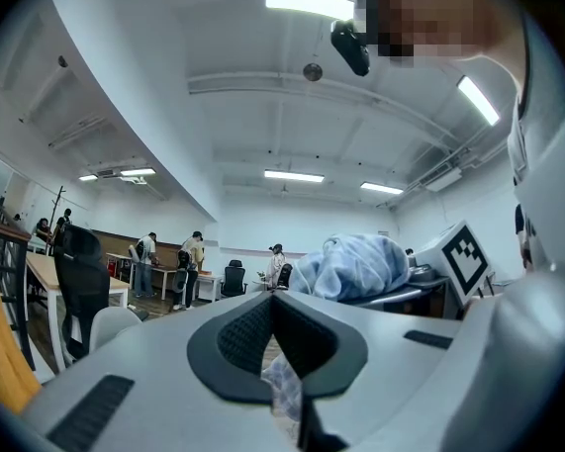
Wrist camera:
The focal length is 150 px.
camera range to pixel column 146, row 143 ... 101 cm.
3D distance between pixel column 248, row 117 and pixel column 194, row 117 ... 88 cm.
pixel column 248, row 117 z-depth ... 210 cm.
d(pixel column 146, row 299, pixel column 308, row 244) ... 395 cm.
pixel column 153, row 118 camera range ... 100 cm.
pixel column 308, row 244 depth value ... 388 cm.
